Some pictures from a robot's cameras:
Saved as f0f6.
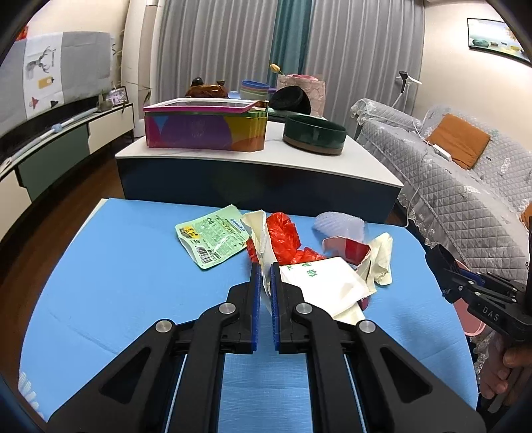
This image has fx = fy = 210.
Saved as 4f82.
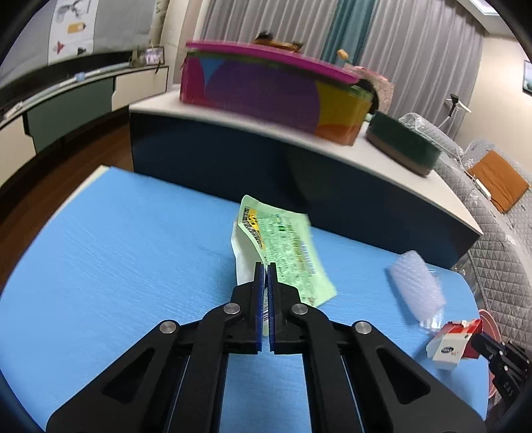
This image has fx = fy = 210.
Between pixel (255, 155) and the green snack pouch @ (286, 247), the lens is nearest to the green snack pouch @ (286, 247).
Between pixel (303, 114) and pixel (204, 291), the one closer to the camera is pixel (204, 291).
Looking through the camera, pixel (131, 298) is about 14 centimeters away.
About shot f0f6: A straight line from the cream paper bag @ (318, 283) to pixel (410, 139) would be 138 centimeters long.
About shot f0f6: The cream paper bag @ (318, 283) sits 17 centimeters from the camera.
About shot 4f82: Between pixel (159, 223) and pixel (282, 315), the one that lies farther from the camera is pixel (159, 223).
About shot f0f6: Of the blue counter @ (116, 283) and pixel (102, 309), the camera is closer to pixel (102, 309).
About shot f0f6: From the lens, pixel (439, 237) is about 67 centimeters away.
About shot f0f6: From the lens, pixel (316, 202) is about 37 centimeters away.
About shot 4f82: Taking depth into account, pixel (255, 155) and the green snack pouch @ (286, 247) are 11 centimeters apart.
